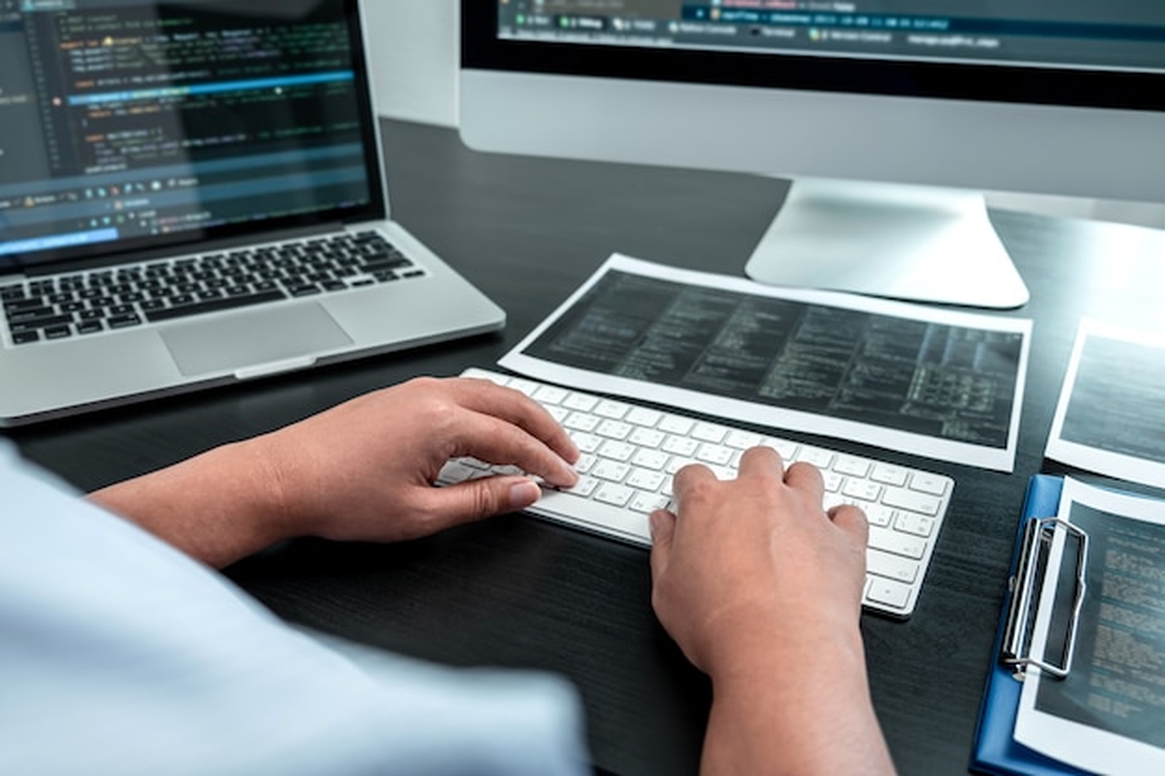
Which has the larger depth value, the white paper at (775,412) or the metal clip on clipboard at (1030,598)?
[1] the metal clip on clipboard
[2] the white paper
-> 2
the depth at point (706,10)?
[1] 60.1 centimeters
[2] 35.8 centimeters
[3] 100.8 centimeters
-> 3
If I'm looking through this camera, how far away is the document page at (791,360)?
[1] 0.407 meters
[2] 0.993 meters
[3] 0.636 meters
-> 2
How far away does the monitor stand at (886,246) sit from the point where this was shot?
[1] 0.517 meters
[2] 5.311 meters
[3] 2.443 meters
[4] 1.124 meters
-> 4
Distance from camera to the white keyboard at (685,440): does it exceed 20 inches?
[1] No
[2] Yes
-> 2
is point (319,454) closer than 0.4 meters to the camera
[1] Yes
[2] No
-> 2
